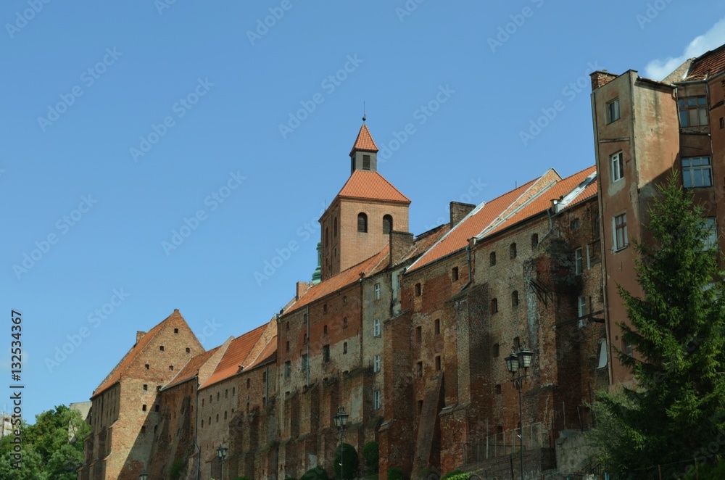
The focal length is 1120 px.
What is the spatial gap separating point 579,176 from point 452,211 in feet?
42.1

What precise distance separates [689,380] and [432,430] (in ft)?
86.3

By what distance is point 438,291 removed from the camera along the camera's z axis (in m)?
61.2

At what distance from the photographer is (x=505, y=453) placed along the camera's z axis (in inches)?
2042

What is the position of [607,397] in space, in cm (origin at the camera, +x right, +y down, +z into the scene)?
(768, 495, 3516)

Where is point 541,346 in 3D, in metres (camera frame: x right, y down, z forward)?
(8.24, 4.91, 51.41)

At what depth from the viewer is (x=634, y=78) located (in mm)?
46219

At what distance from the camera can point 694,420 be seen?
105 feet

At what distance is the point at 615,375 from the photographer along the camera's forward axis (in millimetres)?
44031

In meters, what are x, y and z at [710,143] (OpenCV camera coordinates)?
(14.09, -3.89, 45.41)

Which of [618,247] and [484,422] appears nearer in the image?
[618,247]

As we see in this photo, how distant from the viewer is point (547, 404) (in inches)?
1951

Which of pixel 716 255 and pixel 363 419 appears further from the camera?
pixel 363 419

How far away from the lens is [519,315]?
177ft

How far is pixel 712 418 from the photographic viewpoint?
31969 mm

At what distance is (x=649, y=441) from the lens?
32750 mm

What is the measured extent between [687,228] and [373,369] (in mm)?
34356

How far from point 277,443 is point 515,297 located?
95.1 feet

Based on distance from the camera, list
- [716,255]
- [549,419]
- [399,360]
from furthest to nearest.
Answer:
[399,360], [549,419], [716,255]

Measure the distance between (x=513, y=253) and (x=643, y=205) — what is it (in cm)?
1183

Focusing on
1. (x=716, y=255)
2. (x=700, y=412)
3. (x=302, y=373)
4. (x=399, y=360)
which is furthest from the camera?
(x=302, y=373)

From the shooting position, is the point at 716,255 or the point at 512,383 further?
the point at 512,383

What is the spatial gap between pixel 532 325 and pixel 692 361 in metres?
19.7
